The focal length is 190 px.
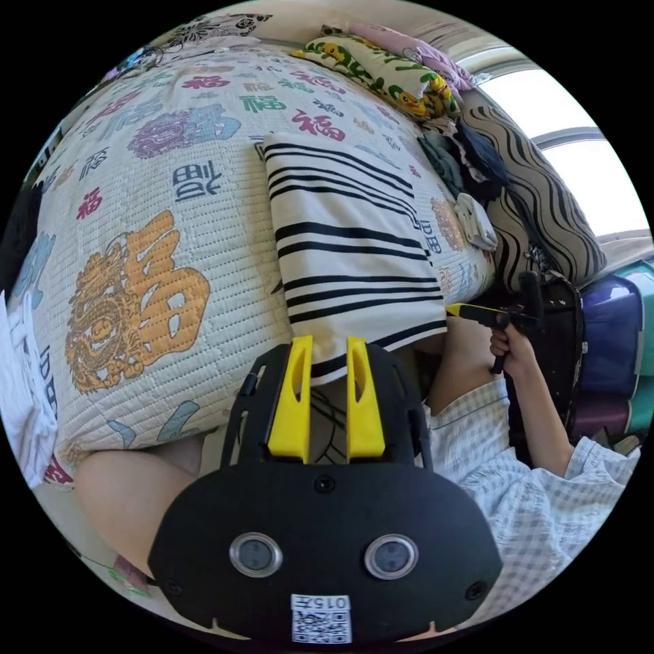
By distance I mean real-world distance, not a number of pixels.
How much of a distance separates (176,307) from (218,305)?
0.047 meters

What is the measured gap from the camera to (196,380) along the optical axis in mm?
170

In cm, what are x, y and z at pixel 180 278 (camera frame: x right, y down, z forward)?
(-16.0, -5.9, 16.5)

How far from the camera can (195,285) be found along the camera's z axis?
173 mm

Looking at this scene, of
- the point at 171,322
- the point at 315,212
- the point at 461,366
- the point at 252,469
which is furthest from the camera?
the point at 461,366

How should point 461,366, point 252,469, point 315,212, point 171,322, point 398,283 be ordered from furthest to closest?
point 461,366 → point 398,283 → point 315,212 → point 171,322 → point 252,469

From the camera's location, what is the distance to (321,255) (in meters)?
0.205

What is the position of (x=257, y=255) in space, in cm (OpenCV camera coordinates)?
(-8.5, -9.4, 21.0)

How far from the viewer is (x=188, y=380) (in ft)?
0.542

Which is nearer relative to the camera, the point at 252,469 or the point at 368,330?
the point at 252,469

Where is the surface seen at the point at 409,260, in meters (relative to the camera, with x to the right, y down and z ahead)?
(0.129, -0.116, 0.276)

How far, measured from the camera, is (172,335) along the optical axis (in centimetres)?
15.7

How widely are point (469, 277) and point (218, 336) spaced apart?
65.4 centimetres

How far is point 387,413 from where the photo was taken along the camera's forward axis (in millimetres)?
72

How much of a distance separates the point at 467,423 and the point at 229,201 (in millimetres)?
518

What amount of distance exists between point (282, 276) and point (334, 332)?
8.6 centimetres

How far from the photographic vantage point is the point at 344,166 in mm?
227

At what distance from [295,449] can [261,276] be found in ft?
0.639

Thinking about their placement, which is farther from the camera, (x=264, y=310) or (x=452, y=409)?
(x=452, y=409)

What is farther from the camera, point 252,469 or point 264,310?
point 264,310

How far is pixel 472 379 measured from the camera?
334 mm

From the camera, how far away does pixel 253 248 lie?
0.681ft

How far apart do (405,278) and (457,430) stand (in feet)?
0.940
